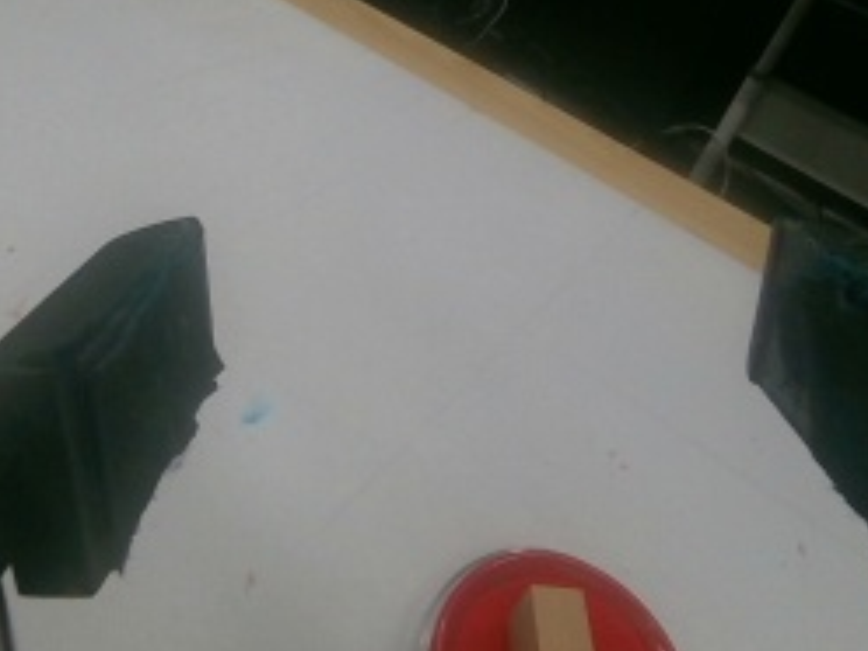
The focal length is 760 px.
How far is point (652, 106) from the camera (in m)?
1.719
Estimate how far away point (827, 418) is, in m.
0.085
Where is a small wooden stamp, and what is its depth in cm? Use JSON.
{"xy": [554, 628], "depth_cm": 19.3}
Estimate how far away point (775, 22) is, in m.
1.481
